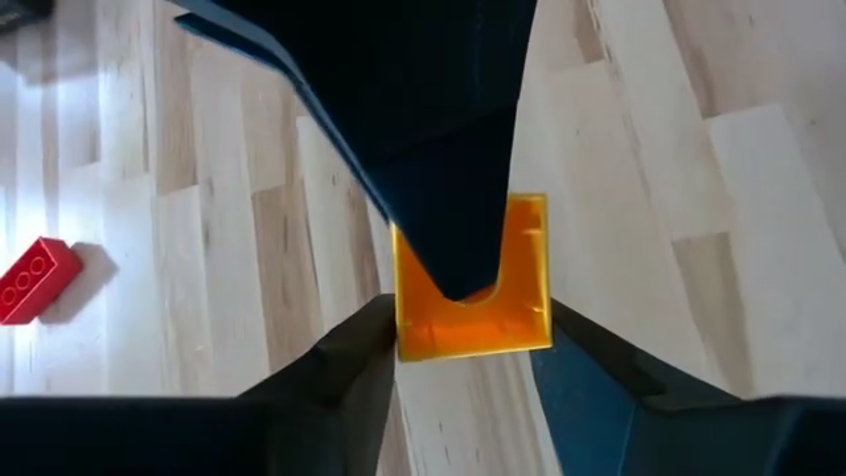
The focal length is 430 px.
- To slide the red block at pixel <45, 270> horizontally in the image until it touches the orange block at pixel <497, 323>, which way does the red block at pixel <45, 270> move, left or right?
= right
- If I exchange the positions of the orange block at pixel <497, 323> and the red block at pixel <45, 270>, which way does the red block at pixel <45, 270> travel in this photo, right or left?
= right
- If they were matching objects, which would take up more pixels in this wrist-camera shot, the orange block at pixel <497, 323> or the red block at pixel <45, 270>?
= the orange block
